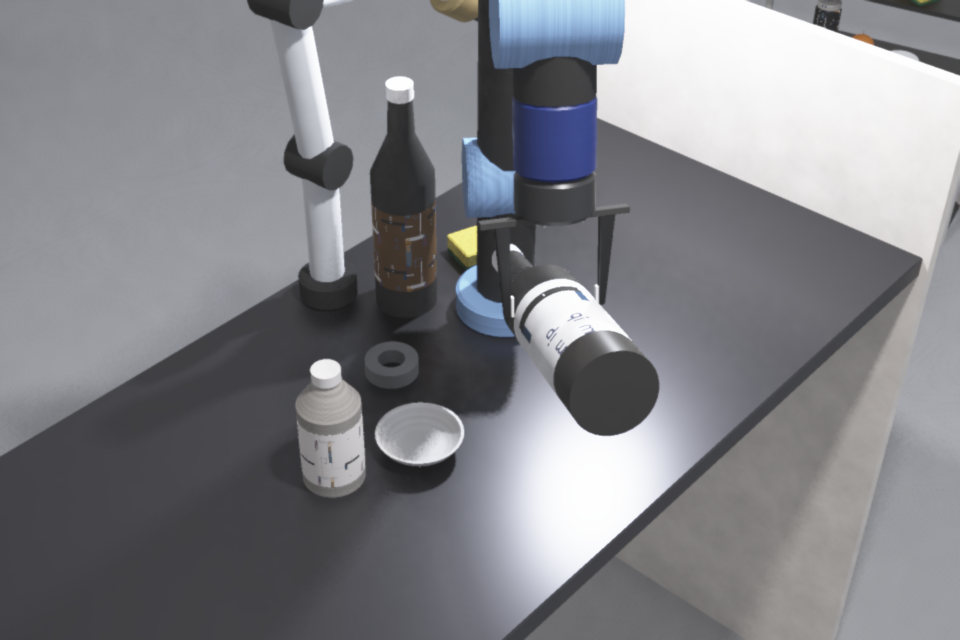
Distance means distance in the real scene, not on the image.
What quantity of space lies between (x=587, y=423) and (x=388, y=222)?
0.571 m

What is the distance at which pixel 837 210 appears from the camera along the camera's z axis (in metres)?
1.830

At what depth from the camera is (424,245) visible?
1.611 m

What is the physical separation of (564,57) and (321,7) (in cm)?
44.4

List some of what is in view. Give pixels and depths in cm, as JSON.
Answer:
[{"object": "bottle", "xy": [403, 212], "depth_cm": 157.1}]

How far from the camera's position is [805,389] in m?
2.023

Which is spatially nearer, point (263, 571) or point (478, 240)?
point (263, 571)

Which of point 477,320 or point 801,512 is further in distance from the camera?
point 801,512

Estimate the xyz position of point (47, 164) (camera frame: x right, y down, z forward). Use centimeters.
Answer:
(-114.8, -41.3, 361.3)

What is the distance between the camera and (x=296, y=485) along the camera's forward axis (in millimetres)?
1441

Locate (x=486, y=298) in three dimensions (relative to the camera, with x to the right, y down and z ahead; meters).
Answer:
(0.008, -0.026, 1.639)

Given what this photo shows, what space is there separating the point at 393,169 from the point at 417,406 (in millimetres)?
271

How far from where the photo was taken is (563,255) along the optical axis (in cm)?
177.2

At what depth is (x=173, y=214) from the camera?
3.432m

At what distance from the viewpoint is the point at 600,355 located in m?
1.061

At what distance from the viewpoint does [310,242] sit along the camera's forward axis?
1.636 metres

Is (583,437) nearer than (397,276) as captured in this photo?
Yes

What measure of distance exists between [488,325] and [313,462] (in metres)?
0.322
